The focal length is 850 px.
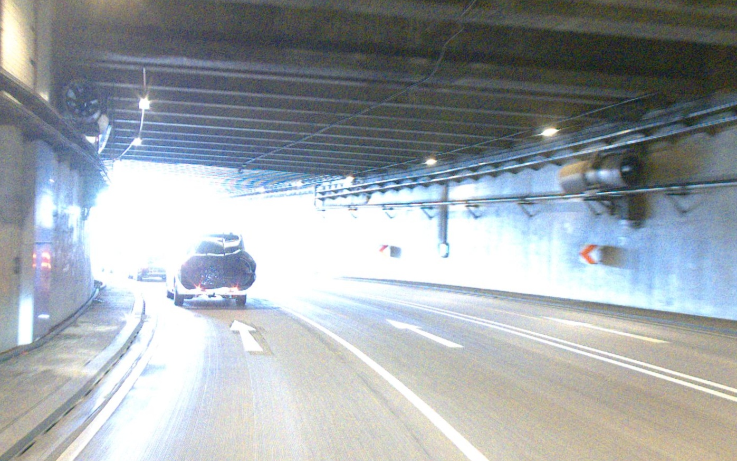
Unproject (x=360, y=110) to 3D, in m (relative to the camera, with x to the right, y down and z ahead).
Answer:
(-0.21, -3.08, 23.07)

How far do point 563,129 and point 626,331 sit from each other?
1020 cm

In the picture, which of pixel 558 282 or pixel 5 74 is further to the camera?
pixel 558 282

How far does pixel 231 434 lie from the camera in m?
7.01

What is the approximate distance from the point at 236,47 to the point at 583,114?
9.45 meters

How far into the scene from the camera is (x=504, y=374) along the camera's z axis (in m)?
10.4

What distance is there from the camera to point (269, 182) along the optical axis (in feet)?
160

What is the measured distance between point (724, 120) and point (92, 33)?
505 inches

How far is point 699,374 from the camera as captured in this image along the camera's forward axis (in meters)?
10.6

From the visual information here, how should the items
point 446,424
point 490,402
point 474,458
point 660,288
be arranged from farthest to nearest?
point 660,288
point 490,402
point 446,424
point 474,458

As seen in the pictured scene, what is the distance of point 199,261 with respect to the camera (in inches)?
781

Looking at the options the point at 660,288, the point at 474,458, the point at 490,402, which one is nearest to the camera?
the point at 474,458

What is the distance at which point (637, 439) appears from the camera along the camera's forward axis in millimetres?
6997

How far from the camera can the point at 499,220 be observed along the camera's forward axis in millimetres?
29719

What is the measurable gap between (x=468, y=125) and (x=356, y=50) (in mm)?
9575

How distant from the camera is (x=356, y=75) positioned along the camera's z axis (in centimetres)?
1762

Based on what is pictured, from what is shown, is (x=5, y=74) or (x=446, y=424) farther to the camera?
(x=5, y=74)

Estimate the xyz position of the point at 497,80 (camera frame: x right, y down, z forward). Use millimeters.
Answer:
(2676, -2982, 17909)

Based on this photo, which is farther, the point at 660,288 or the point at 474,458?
the point at 660,288

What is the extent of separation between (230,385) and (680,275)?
44.5 feet

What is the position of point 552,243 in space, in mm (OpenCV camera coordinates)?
(5596, 388, 26183)

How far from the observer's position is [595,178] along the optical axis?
73.7 feet

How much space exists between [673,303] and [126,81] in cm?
1360
